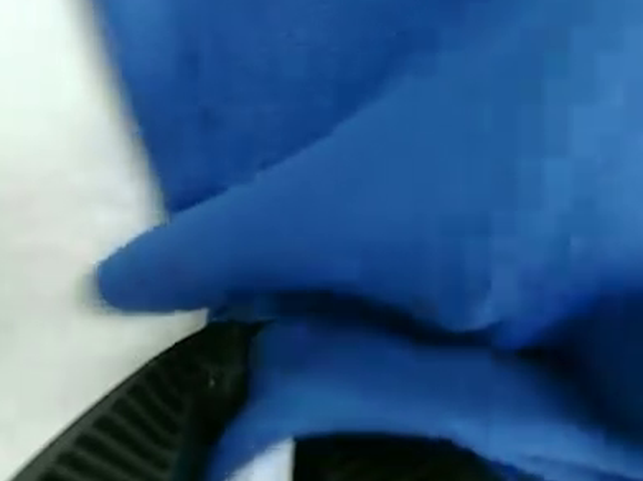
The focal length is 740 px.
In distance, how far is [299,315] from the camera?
0.13 m

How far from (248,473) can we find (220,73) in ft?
0.20

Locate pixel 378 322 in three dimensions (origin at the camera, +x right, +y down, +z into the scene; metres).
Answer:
(0.009, 0.014, 0.124)

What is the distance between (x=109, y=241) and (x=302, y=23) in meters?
0.05

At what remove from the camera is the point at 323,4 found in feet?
0.38

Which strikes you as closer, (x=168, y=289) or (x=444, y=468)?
(x=444, y=468)

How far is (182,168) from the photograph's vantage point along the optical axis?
4.78 inches

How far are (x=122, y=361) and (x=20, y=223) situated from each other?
0.097 ft

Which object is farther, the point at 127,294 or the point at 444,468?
the point at 127,294

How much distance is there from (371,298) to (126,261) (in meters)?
0.04

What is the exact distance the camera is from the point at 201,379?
0.371 ft

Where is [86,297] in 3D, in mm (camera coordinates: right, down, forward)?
(-40, 10, 127)

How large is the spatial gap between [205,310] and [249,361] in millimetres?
13

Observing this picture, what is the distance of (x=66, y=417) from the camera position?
5.30 inches

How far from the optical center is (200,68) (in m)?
0.12

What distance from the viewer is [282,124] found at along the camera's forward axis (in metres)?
0.12

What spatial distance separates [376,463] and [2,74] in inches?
3.16

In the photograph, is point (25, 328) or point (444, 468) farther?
point (25, 328)

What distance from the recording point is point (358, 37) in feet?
0.39

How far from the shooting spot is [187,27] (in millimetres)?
115

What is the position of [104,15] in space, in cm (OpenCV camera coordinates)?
(-3.3, -3.4, 11.1)
